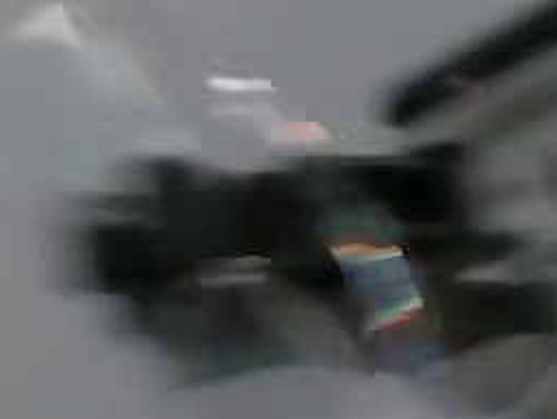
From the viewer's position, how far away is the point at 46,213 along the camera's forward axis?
0.801 m

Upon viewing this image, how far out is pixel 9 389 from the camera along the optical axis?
805 millimetres

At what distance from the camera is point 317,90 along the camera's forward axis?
79.0 cm

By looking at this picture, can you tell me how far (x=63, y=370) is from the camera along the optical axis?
804 mm

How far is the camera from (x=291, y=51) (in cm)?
79.0

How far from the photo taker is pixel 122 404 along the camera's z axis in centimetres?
80.3

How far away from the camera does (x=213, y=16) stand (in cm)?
79.2

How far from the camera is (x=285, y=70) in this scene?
79.0 cm
